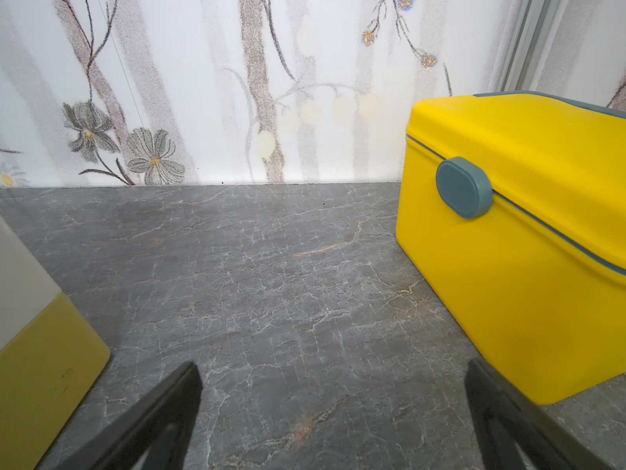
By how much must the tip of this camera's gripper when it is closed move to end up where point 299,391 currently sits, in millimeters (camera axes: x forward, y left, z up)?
(108, 16, -62)

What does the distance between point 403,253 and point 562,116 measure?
18.4 centimetres

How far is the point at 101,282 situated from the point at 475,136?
0.388 m

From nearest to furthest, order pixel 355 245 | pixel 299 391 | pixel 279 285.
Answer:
pixel 299 391 → pixel 279 285 → pixel 355 245

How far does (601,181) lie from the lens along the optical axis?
0.407 ft

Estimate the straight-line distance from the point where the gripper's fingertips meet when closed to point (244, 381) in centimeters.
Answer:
14.2

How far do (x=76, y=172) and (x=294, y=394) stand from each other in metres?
0.574

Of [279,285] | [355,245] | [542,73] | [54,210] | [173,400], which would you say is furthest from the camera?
[54,210]

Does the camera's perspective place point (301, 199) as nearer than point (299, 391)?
No

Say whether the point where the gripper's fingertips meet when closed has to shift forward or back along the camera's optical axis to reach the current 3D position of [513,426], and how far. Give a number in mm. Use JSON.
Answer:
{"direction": "back", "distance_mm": 27}

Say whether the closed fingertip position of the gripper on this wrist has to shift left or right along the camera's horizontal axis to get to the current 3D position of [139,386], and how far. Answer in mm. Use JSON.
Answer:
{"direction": "left", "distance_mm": 141}

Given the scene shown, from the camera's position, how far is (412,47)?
0.386 meters

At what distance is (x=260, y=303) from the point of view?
0.886 feet

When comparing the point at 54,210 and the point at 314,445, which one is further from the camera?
the point at 54,210

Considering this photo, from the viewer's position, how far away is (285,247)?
0.336 m

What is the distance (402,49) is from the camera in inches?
15.31

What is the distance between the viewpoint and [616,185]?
0.120 m

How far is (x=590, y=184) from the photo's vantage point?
12.6 cm

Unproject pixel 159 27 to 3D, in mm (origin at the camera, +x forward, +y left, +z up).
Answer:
(399, 227, 288)

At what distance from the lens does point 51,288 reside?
0.630 ft

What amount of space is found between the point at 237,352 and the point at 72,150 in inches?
20.13

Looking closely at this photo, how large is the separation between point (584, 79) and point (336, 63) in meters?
0.342

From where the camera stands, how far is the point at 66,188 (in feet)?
1.585

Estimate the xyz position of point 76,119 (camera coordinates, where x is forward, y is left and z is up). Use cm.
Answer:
(47.1, 40.2, 18.4)

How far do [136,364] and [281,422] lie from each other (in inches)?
5.22

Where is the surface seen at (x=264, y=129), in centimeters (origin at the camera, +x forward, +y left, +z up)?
(46.1, 8.3, 17.2)

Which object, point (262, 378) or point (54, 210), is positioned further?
point (54, 210)
